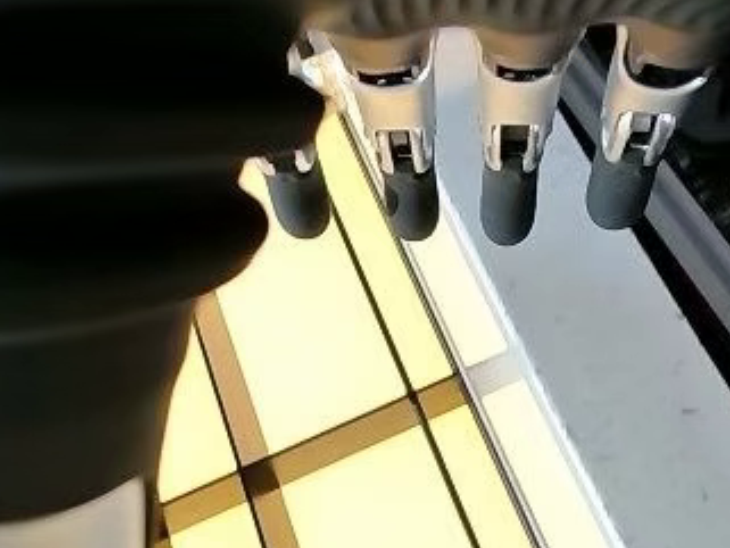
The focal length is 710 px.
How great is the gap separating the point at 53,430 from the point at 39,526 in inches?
0.44

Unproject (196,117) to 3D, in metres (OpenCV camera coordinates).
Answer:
(-0.012, -0.011, 0.058)

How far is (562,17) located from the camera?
0.271ft

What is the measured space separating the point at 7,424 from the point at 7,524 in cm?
1.2

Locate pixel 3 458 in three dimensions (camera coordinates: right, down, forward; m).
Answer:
(-0.031, 0.016, 0.061)

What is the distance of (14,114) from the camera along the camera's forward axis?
5.1 cm

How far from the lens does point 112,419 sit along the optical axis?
64mm

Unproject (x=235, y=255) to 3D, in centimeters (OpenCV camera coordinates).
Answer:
(-1.1, -0.1, 6.6)

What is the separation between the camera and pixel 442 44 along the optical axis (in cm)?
23.0

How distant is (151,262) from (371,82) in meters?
0.09

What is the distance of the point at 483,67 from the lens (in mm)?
133

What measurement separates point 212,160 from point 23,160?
0.01m

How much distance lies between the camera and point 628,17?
0.09 meters

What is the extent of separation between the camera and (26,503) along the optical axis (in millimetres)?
64

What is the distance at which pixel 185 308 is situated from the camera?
64mm

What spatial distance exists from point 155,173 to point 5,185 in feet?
0.03

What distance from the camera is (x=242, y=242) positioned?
0.07 meters

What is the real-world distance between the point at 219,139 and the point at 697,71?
8.4cm
